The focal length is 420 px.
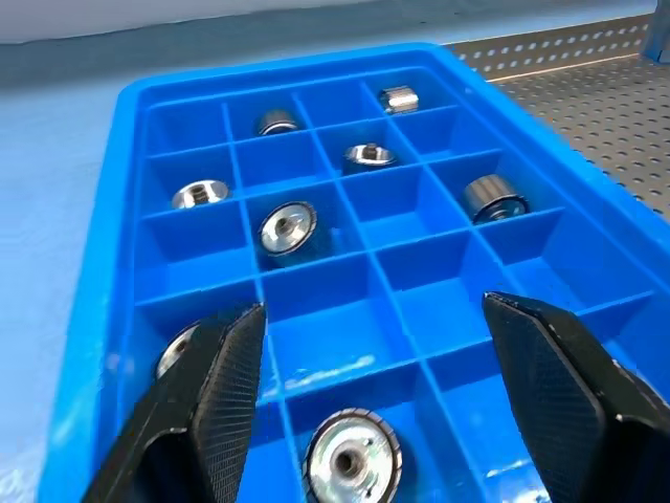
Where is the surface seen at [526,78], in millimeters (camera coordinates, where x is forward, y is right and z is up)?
(403, 187, 175)

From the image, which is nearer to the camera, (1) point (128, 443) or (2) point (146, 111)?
(1) point (128, 443)

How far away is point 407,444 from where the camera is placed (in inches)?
6.51

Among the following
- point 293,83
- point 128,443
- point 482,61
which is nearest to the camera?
point 128,443

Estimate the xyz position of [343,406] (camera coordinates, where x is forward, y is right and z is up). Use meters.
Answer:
(0.161, 0.003, -0.059)

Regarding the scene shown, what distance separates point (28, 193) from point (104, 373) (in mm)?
277

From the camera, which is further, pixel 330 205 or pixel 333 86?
pixel 333 86

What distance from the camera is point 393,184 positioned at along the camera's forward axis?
0.240 metres

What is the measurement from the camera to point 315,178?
274 mm

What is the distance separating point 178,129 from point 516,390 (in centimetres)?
27.1

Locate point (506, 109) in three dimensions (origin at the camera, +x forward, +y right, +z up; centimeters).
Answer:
(24.4, 10.1, 8.7)

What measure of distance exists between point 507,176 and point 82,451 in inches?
9.31

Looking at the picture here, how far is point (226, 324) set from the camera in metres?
0.084

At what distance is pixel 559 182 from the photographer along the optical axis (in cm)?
20.7

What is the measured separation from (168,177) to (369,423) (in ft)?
0.622

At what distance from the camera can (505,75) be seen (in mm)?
409

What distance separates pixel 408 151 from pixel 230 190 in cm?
11.0

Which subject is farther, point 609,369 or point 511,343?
point 511,343

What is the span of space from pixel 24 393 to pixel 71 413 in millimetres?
130

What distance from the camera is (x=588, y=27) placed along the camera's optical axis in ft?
1.332

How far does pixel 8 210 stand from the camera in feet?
1.028

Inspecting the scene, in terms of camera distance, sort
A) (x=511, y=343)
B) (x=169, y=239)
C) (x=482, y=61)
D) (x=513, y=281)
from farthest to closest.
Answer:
(x=482, y=61) > (x=169, y=239) > (x=513, y=281) > (x=511, y=343)

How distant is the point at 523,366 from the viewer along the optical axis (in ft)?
0.275
